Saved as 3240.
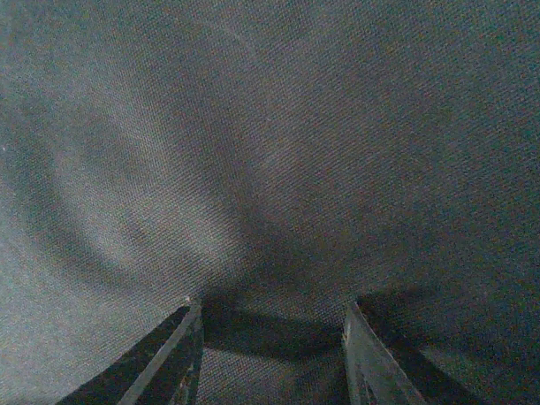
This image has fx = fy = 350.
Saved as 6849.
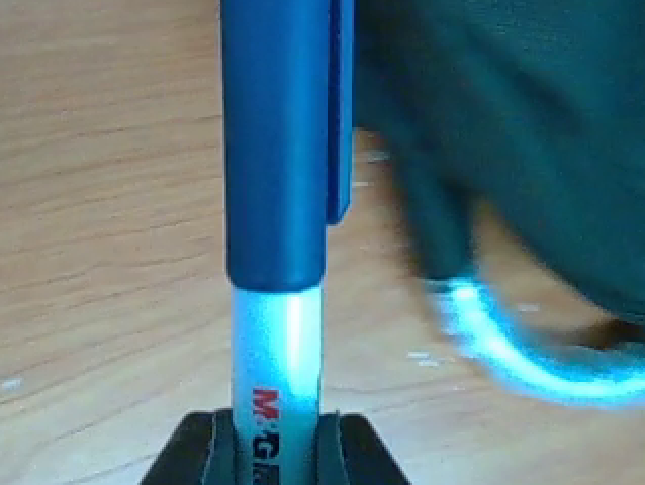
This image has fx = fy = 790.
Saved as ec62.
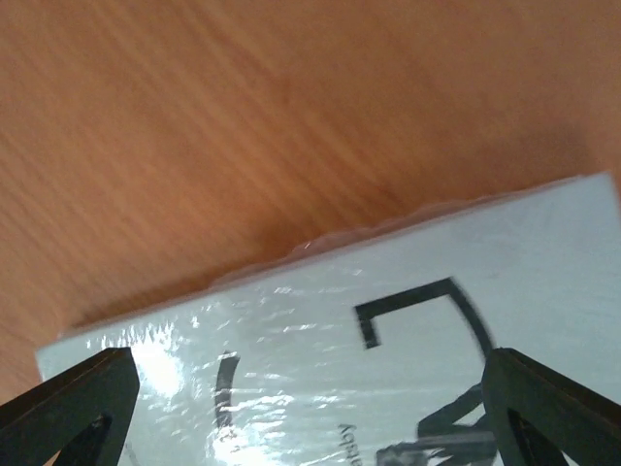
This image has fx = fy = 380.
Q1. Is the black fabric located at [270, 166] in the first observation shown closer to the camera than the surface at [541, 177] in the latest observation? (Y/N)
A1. Y

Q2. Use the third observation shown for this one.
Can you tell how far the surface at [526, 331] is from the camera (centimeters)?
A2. 13.4

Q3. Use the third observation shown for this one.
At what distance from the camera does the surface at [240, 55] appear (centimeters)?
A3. 14.6

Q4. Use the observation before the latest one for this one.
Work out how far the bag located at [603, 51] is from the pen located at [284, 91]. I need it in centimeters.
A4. 16.2

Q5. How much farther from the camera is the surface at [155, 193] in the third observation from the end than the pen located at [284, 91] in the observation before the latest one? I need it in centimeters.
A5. 3.2

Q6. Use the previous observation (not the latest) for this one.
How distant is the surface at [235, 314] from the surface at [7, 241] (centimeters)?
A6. 15.3

